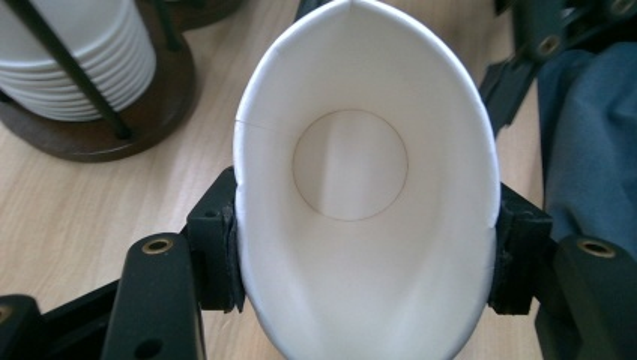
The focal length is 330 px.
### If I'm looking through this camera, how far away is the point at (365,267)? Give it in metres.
Roughly 0.099 metres.

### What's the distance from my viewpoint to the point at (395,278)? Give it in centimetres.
About 9.2 centimetres.

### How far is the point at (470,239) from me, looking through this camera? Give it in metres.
Roughly 0.078 metres from the viewpoint.

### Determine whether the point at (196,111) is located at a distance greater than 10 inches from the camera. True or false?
false

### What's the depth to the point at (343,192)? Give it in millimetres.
138 millimetres, roughly.

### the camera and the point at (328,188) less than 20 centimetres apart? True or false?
true

